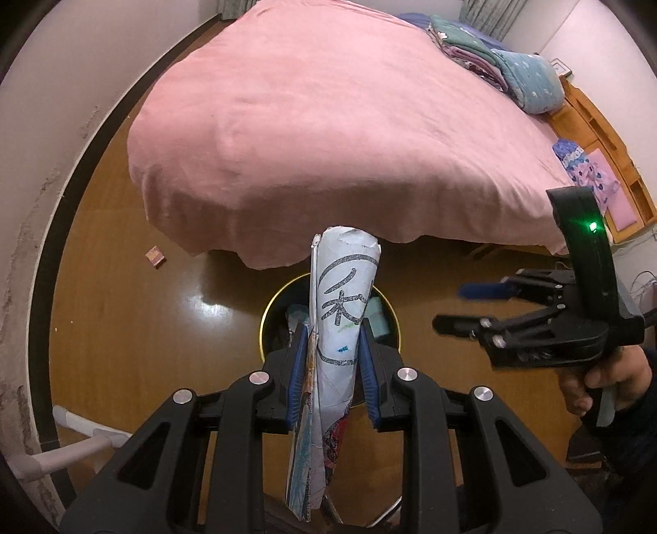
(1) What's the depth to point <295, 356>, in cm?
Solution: Approximately 9.6 cm.
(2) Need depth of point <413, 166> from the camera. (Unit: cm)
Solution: It's about 33.4 cm away.
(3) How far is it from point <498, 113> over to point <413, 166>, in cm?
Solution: It comes to 94.4 cm.
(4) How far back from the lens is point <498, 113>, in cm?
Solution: That's 77.9 cm.
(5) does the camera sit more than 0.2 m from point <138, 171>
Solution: Yes.
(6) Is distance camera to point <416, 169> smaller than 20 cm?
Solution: No.
